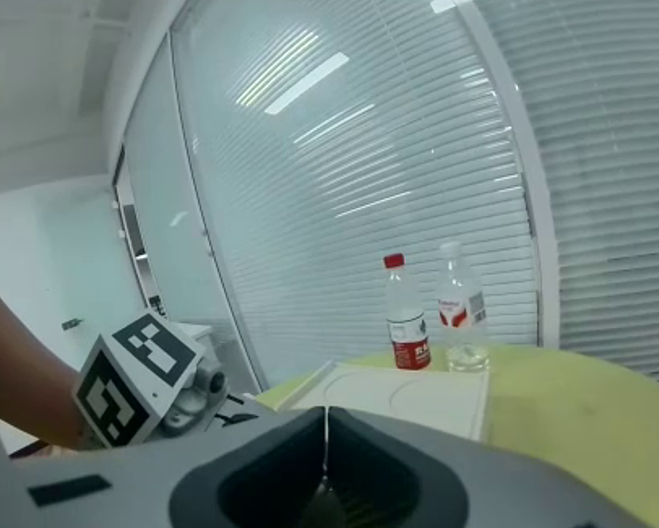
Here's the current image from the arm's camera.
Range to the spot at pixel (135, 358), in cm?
12.0 cm
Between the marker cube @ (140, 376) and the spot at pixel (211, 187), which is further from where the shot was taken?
the spot at pixel (211, 187)
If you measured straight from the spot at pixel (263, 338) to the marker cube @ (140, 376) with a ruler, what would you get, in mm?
909 mm
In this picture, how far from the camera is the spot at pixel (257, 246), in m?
0.855 m
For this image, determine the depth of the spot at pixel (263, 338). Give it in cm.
97.3 cm
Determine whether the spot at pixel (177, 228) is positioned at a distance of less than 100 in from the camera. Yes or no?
yes
